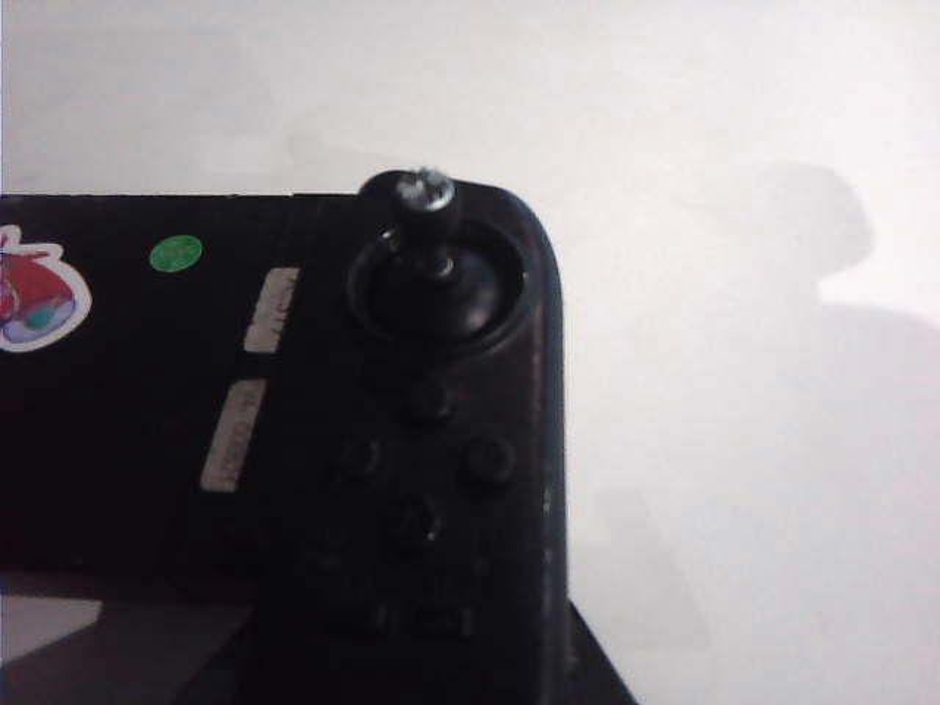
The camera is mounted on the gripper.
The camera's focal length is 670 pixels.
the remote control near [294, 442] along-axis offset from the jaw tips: 12 millimeters
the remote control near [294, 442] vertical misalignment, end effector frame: up by 21 millimeters
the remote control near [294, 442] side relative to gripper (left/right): left
